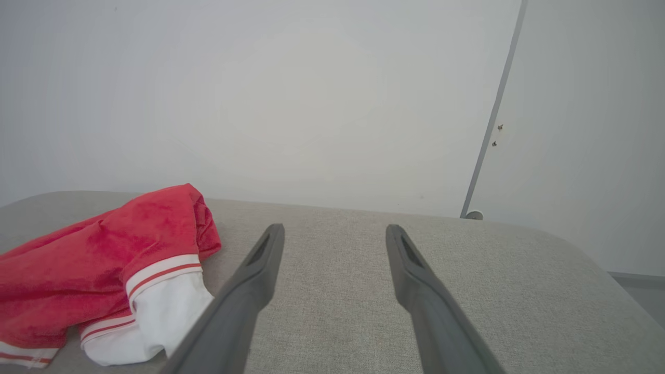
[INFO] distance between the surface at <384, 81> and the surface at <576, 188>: 55.4cm.
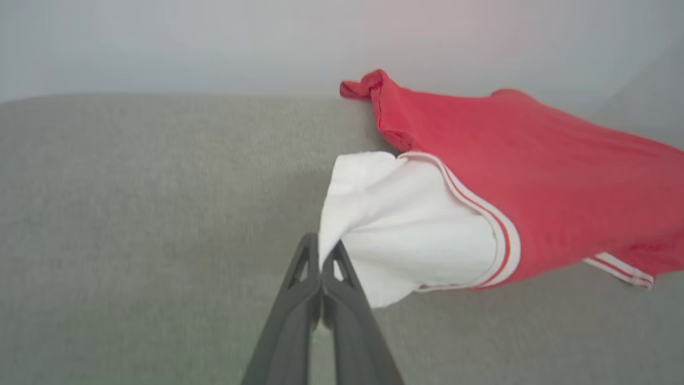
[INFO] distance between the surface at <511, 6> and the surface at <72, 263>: 53.0cm.
